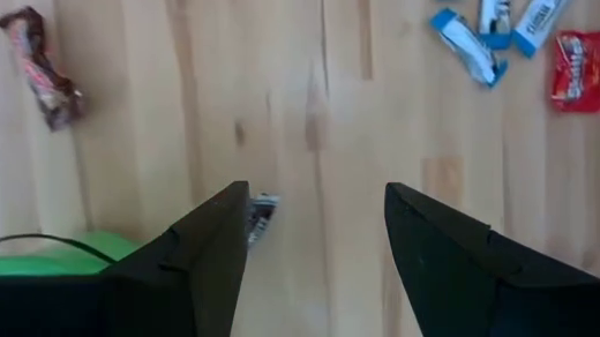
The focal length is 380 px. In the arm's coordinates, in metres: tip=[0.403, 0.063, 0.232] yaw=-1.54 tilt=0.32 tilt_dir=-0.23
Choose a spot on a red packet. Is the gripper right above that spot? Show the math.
Red packet: pixel (579, 90)
Going straight down, the gripper lands at: (275, 144)
Error right in the picture ~ 0.296 m
Error up in the picture ~ 0.051 m
Picture right, in the arm's axes = (cos(yaw), sin(yaw)) = (cos(-1.54), sin(-1.54)) = (0.031, -1.000)
Picture up, in the arm's axes = (-sin(yaw), cos(yaw)) = (1.000, 0.031)
Move = error right * picture right + error up * picture up = 0.296 * (0.031, -1.000) + 0.051 * (1.000, 0.031) = (0.060, -0.294) m
Target = tip + move = (0.403, 0.063) + (0.060, -0.294) = (0.463, -0.231) m
Length of the move = sqrt(0.060**2 + (-0.294)**2) = 0.300 m
Lined up (within 0.02 m)? 0.300 >= 0.02, so no
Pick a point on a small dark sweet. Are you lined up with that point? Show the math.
Small dark sweet: pixel (21, 23)
Going straight down, the gripper lands at: (275, 144)
Error right in the picture ~ -0.200 m
Error up in the picture ~ 0.099 m
Picture right, in the arm's axes = (cos(yaw), sin(yaw)) = (cos(-1.54), sin(-1.54)) = (0.031, -1.000)
Picture up, in the arm's axes = (-sin(yaw), cos(yaw)) = (1.000, 0.031)
Move = error right * picture right + error up * picture up = -0.200 * (0.031, -1.000) + 0.099 * (1.000, 0.031) = (0.093, 0.203) m
Target = tip + move = (0.403, 0.063) + (0.093, 0.203) = (0.496, 0.266) m
Length of the move = sqrt(0.093**2 + 0.203**2) = 0.223 m
Lined up (within 0.02 m)? 0.223 >= 0.02, so no
